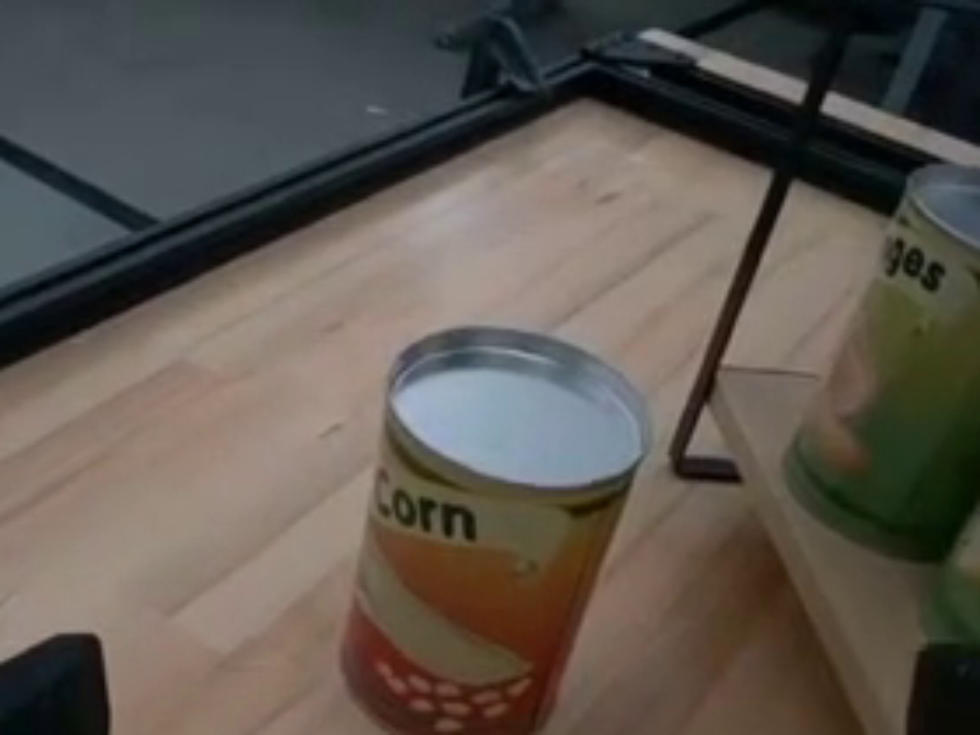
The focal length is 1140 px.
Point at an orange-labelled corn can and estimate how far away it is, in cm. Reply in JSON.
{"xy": [512, 414], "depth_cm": 28.3}
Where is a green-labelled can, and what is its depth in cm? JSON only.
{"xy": [918, 407], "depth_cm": 32.1}
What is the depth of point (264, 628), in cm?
34.6
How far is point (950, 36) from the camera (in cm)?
303.1
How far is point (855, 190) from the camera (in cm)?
68.8
